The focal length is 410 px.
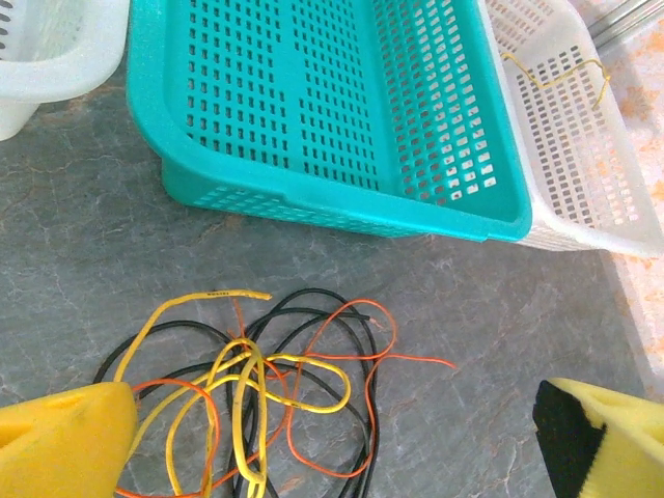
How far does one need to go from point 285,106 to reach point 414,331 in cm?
21.0

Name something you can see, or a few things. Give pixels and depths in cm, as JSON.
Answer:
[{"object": "teal basket", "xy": [311, 196], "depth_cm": 17.9}]

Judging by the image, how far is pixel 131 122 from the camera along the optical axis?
25.4 cm

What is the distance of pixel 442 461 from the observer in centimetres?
30.9

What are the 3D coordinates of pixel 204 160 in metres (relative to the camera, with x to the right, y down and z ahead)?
(-0.046, -0.034, 0.155)

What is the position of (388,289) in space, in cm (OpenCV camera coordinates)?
(5.0, 3.3, 33.3)

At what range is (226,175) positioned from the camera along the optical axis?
159 millimetres

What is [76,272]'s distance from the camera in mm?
212

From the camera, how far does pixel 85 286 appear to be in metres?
0.21

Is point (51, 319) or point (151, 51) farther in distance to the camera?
point (51, 319)

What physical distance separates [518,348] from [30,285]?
40.5 cm

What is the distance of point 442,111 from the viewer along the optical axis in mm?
343

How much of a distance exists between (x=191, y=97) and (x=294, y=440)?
236mm

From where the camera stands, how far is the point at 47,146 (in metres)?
0.22

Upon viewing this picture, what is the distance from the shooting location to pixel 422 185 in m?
0.35

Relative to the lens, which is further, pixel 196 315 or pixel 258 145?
pixel 258 145

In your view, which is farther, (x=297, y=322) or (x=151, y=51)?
(x=297, y=322)

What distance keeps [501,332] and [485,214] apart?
6.20 inches
